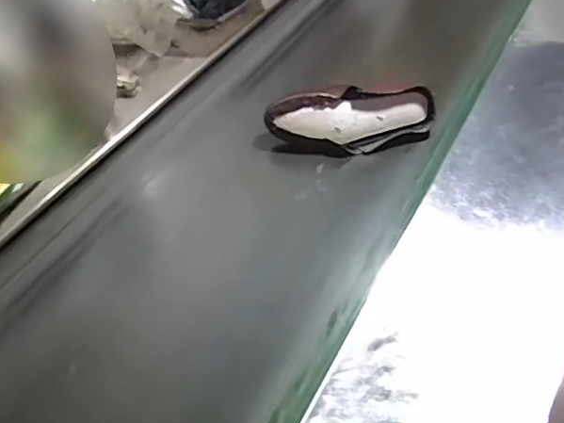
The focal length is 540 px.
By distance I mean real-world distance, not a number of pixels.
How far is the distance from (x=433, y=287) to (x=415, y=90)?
33.8cm

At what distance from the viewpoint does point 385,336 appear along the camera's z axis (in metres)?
0.626

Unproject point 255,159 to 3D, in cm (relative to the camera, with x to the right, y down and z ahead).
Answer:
(-4.1, -8.6, 88.8)

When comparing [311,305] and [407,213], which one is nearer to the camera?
[311,305]

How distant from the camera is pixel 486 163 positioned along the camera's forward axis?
782mm

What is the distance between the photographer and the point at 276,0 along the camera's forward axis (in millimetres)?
1063

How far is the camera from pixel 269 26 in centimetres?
108.2

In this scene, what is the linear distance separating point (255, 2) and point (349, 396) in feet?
2.498

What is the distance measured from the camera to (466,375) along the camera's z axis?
0.602 meters

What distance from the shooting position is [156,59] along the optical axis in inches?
37.99

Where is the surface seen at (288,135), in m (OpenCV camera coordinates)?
(0.012, -0.123, 0.865)

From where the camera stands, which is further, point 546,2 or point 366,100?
point 546,2

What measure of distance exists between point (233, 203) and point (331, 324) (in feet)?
0.825

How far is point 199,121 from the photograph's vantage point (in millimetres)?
976

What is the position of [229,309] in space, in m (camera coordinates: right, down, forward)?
(-0.064, 0.120, 0.695)

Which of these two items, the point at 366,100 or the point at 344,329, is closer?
the point at 344,329

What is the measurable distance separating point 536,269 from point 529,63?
392 mm

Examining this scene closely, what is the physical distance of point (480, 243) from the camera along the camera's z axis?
2.334 ft

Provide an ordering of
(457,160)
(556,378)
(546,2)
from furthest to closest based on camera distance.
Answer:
(546,2), (457,160), (556,378)

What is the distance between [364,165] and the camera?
0.851 m

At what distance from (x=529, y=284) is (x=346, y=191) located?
287 mm

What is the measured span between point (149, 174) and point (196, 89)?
20.1 centimetres

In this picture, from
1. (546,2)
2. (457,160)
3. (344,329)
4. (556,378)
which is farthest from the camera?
(546,2)
